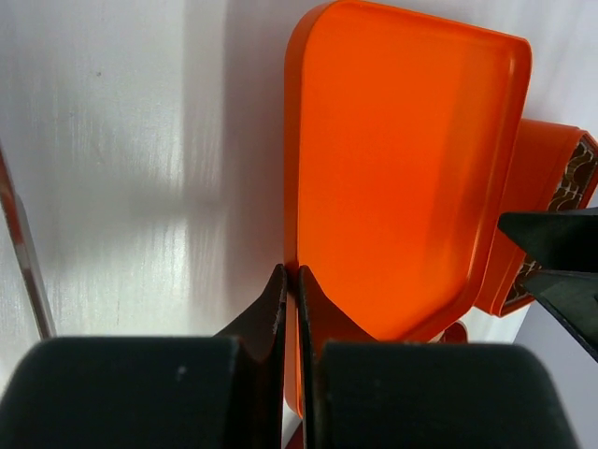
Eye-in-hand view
<question>Range to the orange lid @ (392, 168) (millimeters)? Roughly is fine. Reply in plain English.</question>
<answer>Somewhere near 179 millimetres.</answer>
<question>Tell me the distance between the camera and the spot at (136, 77). In millimeters, please. Roughly is fine. Reply in plain English.</question>
<answer>It's about 124 millimetres away.</answer>
<question>Could you figure out which of the spot at (108, 191) and the spot at (278, 237) is farther away? Reply in plain English.</question>
<answer>The spot at (278, 237) lies farther out.</answer>
